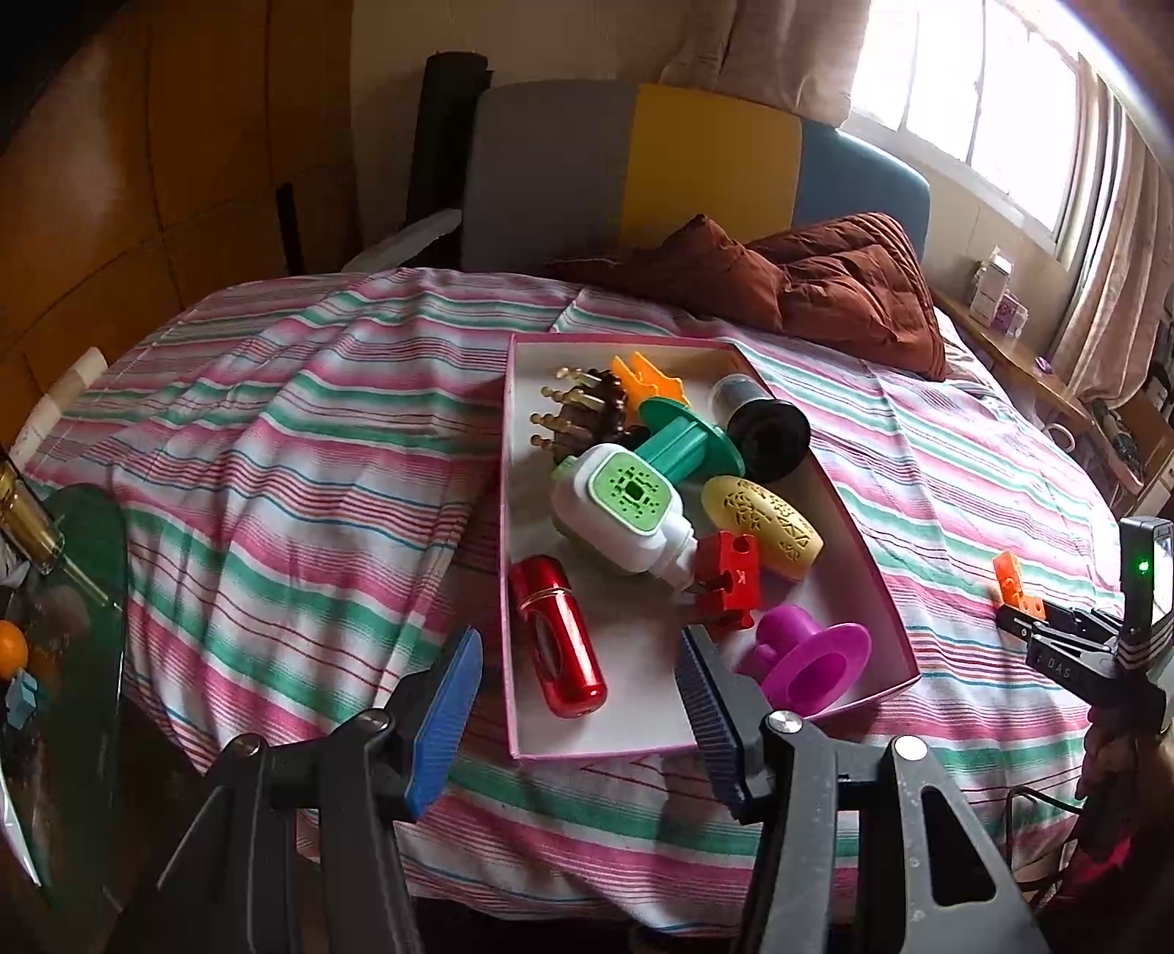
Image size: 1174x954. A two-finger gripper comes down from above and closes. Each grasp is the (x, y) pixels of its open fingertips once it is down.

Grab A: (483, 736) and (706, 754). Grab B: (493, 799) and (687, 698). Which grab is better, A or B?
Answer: A

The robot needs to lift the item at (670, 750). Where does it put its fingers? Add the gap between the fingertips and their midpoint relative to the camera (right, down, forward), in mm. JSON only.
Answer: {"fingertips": [[515, 802], [574, 728]], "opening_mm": 39, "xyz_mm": [-12, 97, 154]}

